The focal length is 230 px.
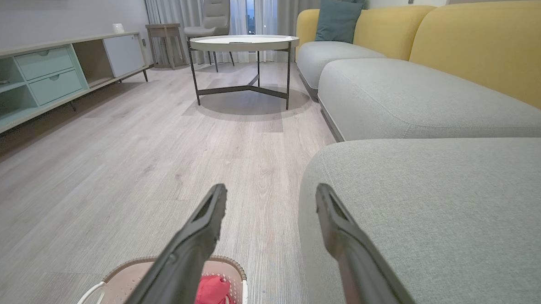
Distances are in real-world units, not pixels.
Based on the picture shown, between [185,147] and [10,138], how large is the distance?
1240 millimetres

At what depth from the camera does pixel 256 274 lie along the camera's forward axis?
611 mm

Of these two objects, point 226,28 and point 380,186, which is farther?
point 226,28

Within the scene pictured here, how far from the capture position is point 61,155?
1196mm

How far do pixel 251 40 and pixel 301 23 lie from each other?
1423 millimetres

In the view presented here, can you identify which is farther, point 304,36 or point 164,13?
point 164,13

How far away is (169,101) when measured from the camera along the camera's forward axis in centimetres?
194.9

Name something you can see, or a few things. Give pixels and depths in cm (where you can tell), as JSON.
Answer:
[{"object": "round coffee table", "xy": [244, 43], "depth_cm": 154.6}, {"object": "basket", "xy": [128, 283]}]

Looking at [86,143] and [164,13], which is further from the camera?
[164,13]

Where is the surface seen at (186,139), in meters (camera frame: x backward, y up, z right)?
(-1.325, 0.074, -0.490)

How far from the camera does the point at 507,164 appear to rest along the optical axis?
0.398 m

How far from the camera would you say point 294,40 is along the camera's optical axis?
1.600m

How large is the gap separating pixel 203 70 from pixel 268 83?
1.211 metres

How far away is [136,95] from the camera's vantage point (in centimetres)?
214.4

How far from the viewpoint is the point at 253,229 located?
747 mm

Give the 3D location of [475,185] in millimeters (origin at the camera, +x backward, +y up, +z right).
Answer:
(-357, -53, 325)

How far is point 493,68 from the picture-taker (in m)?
0.973

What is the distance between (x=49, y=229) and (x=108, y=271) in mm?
345
